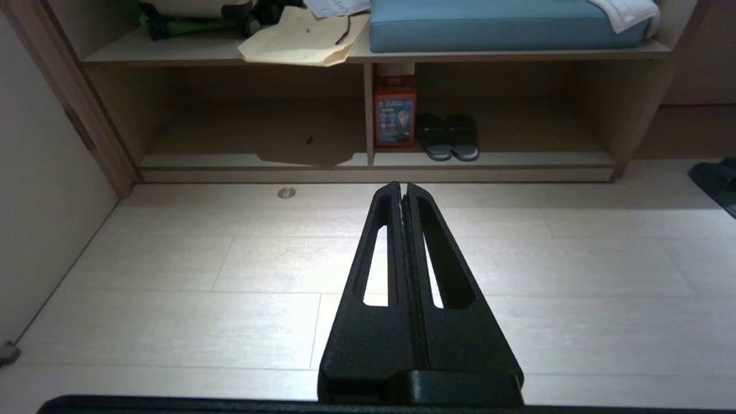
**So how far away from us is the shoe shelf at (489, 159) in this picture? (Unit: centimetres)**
123.4 centimeters

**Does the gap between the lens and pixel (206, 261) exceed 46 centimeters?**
yes

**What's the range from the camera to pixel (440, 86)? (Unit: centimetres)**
153.7 centimeters

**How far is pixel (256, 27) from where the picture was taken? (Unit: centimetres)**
111.5 centimeters

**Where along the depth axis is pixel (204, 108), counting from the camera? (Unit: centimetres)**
152.7 centimeters

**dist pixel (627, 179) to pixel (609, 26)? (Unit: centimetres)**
52.9 centimeters

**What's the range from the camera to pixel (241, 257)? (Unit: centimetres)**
104.0 centimeters

